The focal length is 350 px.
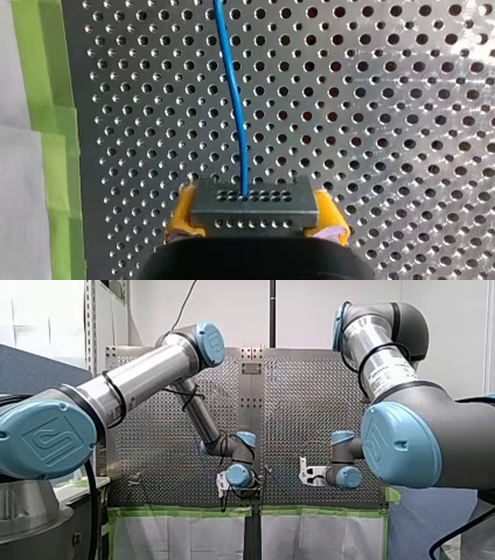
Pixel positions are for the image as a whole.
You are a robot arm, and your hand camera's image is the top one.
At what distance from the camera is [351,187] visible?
0.30 metres

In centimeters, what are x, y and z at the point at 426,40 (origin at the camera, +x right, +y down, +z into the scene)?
(13.1, -8.1, 26.1)

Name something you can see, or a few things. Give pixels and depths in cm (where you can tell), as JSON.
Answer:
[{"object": "perforated table", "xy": [378, 117], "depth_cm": 27.9}, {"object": "blue cable", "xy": [234, 98]}, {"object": "dark connector", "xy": [254, 204], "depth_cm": 11.1}]

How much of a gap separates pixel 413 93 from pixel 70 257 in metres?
0.37

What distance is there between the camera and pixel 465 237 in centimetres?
29.0

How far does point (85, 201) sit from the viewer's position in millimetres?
352

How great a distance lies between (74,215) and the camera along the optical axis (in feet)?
1.18

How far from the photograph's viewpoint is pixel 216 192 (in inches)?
4.65

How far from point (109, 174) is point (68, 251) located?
106mm

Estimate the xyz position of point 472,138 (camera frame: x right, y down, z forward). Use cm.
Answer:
(17.1, -0.9, 27.0)

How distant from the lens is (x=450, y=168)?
10.98 inches

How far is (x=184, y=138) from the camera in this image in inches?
12.39

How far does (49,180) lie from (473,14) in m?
0.40

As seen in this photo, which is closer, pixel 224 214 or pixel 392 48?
pixel 224 214

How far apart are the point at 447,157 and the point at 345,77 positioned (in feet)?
0.34

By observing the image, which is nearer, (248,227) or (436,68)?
(248,227)

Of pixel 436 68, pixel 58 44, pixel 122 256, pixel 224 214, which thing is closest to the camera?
pixel 224 214

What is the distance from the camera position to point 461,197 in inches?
11.15
